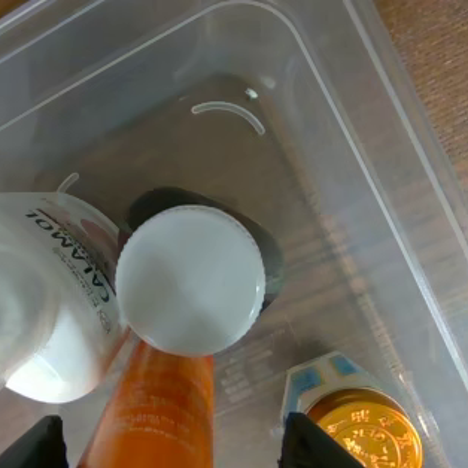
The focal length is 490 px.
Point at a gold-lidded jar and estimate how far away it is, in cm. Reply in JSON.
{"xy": [367, 435], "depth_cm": 16.0}
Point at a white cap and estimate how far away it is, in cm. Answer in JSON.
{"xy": [191, 280], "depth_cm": 9.4}
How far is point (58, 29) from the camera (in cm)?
10.9
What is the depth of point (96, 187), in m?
0.21
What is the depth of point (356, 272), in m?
0.21
